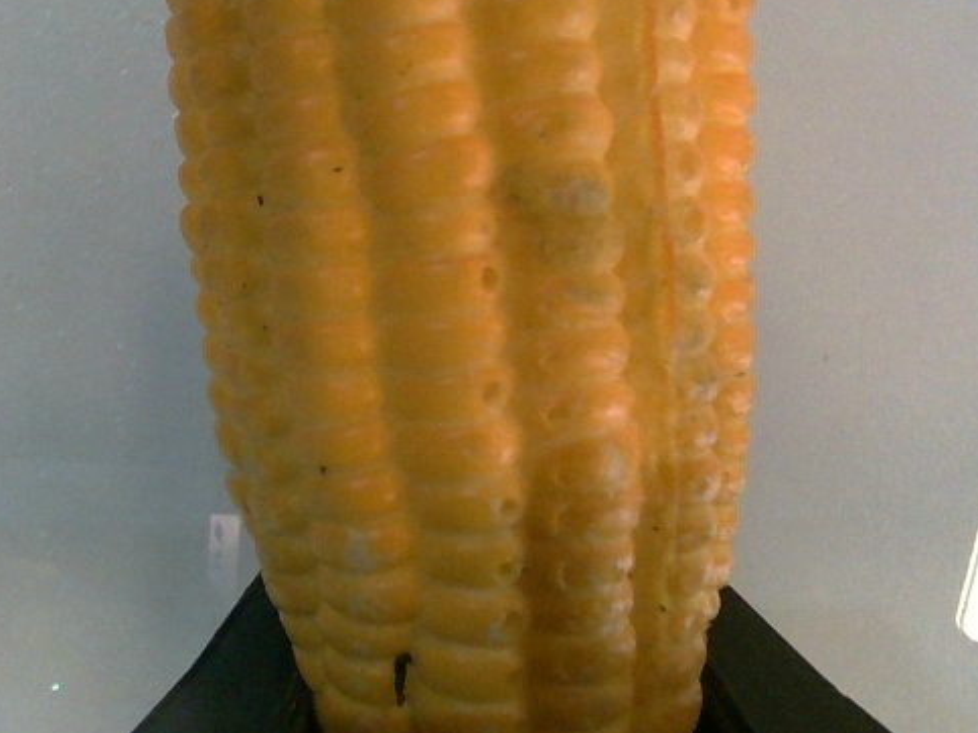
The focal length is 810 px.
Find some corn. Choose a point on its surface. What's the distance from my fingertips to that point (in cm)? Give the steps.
Where the fingertips would meet: at (472, 500), depth ≈ 10.0 cm
Corn: at (460, 47), depth ≈ 5.6 cm
Ahead = object depth - fingertip depth = 5.6 - 10.0 = -4.4 cm
Right of the fingertips ≈ -0.4 cm
Down from the fingertips ≈ -4.1 cm
Distance = sqrt(ahead^2 + right^2 + down^2) = sqrt((-4.4)^2 + (-0.4)^2 + (-4.1)^2) = 6.0 cm
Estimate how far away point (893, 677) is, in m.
0.112
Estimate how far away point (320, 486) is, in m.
0.060
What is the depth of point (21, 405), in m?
0.113
